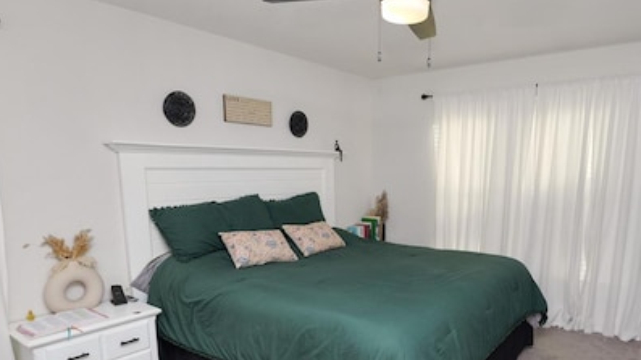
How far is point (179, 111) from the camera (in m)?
3.148
